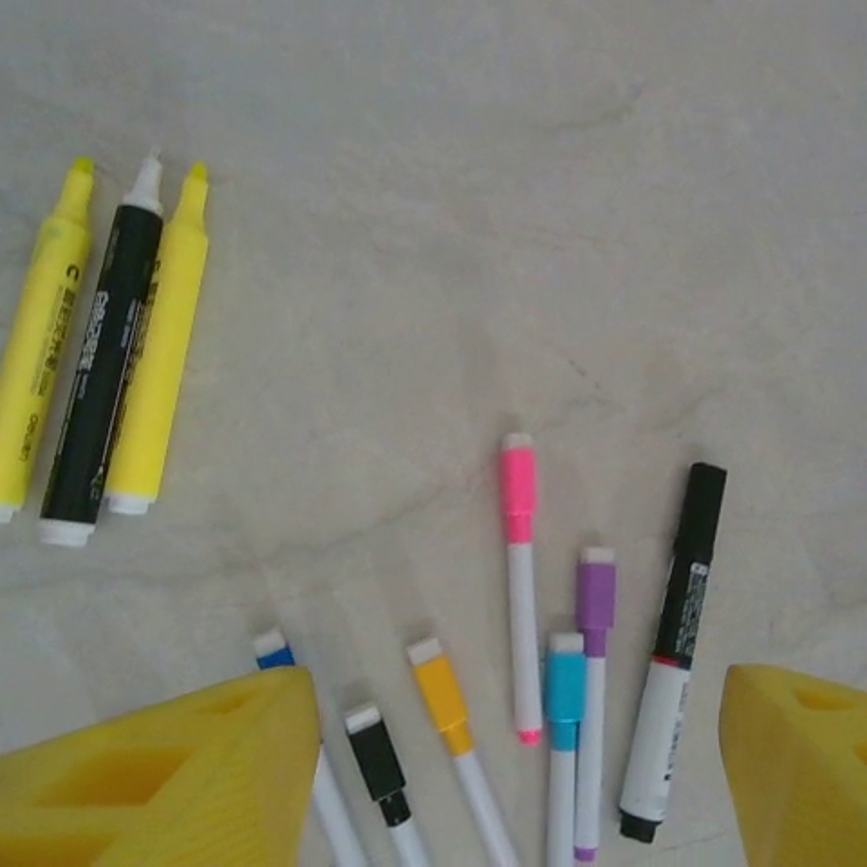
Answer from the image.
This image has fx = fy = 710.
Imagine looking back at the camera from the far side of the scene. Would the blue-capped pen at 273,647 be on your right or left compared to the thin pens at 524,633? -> Right
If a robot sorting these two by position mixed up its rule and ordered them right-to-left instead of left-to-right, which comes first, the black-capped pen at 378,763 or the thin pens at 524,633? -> The thin pens
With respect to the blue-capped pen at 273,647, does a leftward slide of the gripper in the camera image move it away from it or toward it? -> Toward it
